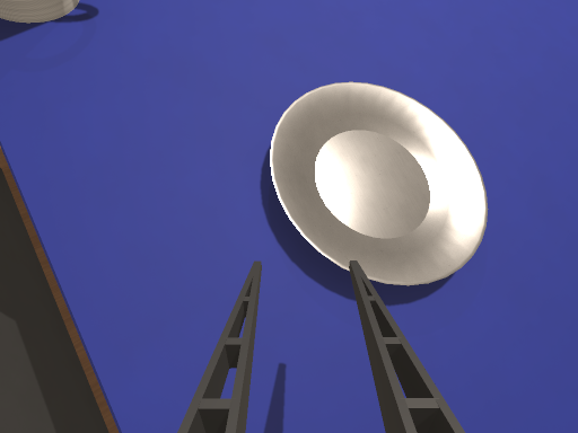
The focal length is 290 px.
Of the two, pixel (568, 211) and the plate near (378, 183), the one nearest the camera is the plate near (378, 183).
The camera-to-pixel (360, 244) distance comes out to 0.252 meters.
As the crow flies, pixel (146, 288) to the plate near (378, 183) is 0.222 meters.
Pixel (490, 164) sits 0.336 meters from the camera.
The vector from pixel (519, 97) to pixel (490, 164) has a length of 0.146 meters.
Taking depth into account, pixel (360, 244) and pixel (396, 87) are 0.219 meters apart.
